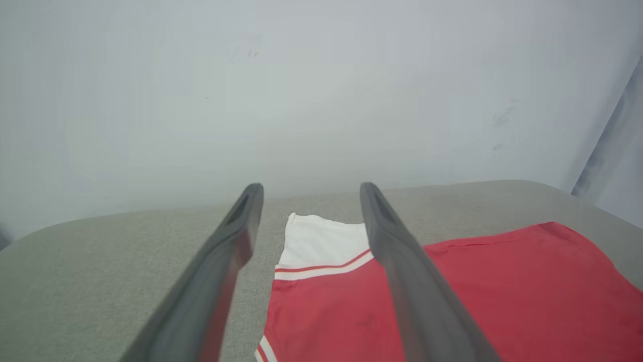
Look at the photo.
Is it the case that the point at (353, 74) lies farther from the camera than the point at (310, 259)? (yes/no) Yes
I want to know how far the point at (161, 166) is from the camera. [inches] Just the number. 22.8
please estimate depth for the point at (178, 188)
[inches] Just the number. 24.1
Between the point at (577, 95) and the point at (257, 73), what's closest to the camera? point at (257, 73)
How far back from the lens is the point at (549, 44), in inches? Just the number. 26.0
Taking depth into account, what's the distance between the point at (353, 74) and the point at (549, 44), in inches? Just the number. 23.1
